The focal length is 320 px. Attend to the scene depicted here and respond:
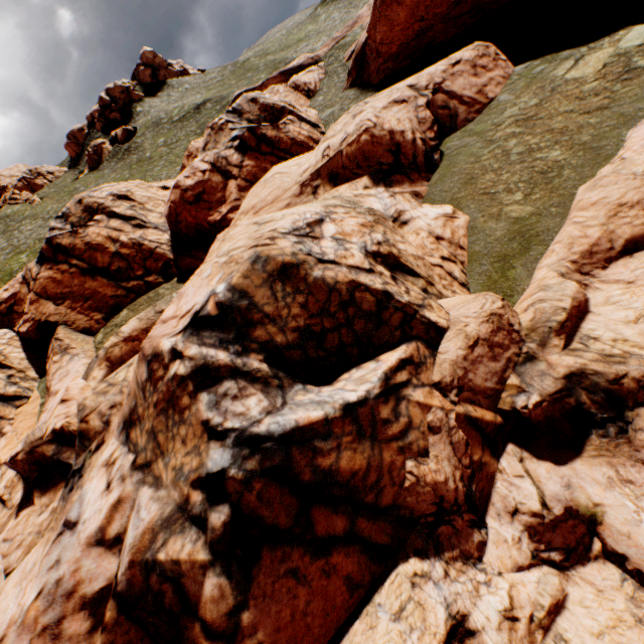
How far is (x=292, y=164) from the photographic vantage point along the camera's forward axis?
2228 centimetres

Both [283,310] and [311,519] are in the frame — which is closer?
[311,519]

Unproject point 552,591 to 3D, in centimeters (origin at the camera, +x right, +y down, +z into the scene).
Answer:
(470, 547, 655)

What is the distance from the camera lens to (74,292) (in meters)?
24.8

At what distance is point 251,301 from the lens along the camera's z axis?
8.31m

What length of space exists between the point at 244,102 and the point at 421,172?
60.9ft

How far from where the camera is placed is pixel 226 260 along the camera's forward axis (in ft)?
31.8

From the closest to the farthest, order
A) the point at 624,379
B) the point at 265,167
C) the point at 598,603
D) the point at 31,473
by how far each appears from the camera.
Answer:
the point at 598,603
the point at 624,379
the point at 31,473
the point at 265,167

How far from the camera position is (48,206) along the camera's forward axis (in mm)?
55344

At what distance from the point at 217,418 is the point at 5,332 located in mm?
29383

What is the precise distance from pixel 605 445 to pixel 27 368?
3306cm

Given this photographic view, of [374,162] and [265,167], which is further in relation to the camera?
[265,167]

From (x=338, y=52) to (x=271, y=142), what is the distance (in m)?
23.5

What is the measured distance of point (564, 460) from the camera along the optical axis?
7520mm

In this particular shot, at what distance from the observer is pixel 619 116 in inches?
561

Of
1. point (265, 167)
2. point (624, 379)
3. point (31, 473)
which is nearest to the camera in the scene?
point (624, 379)

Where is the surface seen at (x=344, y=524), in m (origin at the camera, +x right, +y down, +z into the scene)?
(0.48, 4.27, 6.77)

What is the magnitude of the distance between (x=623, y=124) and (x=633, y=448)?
1464 cm

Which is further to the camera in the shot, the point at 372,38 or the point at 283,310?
the point at 372,38

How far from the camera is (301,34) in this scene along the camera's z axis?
54.8 m

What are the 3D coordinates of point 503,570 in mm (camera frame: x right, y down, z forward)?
(3874, 5290, 6867)

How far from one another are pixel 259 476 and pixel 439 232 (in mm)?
11984

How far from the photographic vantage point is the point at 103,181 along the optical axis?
52.7 meters
